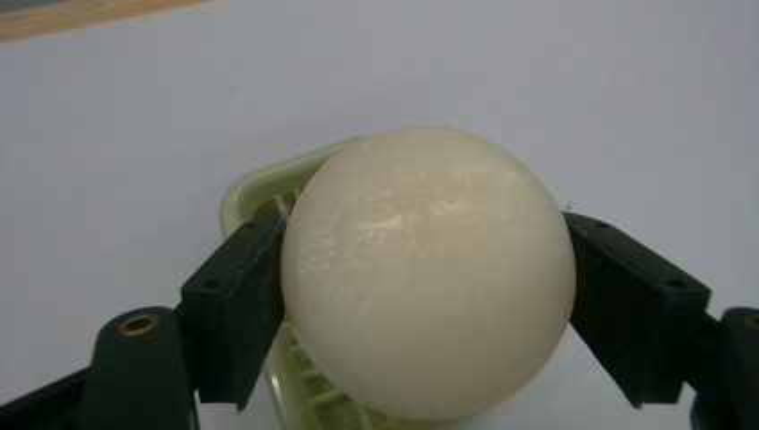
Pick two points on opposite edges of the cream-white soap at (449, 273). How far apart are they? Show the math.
Physical size ≈ 6.1 cm
Endpoints: (281, 273), (573, 273)
Size in pixels = 573 - 281 = 292 px
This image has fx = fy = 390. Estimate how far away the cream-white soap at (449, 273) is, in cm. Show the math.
Depth = focal length * physical size / size in pixels = 390 * 6.1 / 292 = 8.1 cm
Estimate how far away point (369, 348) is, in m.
0.074
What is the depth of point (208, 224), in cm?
19.0
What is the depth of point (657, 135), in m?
0.225
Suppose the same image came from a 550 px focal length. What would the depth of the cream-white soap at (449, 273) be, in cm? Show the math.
Depth = focal length * physical size / size in pixels = 550 * 6.1 / 292 = 11.5 cm
